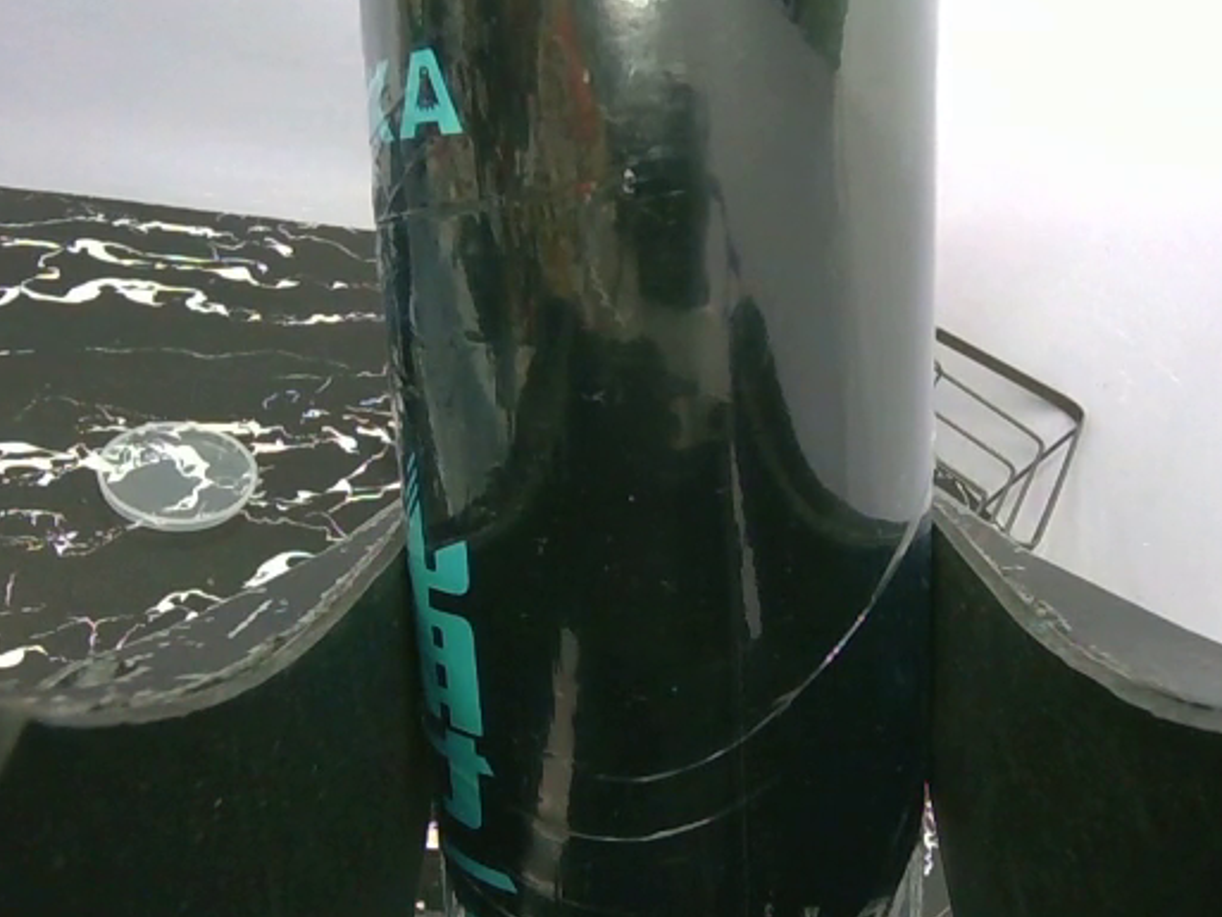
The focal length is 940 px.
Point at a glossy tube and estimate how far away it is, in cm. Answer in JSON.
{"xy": [651, 17], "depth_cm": 8.4}
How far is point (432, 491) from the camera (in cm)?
10.1
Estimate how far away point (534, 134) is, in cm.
8.7
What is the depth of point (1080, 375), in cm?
66.9
